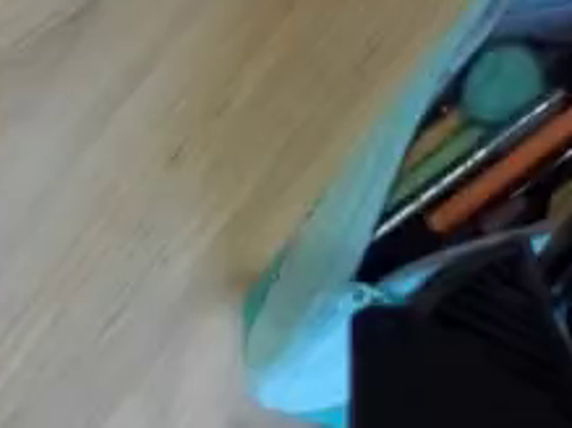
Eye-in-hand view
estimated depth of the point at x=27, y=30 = 48.2 cm.
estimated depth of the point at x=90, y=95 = 47.2 cm.
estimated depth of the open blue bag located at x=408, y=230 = 40.4 cm.
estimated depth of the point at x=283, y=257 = 44.3 cm.
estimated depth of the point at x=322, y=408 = 40.6 cm.
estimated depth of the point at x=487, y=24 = 37.1 cm.
